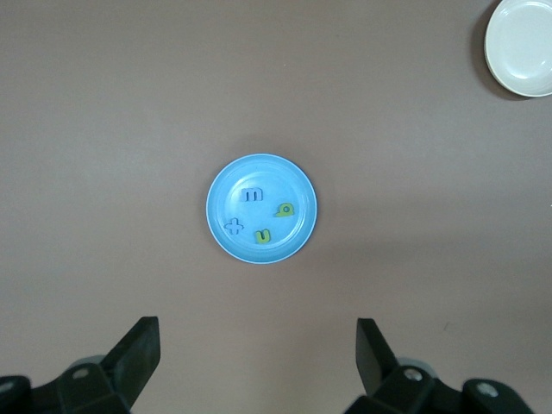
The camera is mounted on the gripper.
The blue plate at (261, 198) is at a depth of 0.621 m.
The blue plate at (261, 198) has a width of 0.199 m.
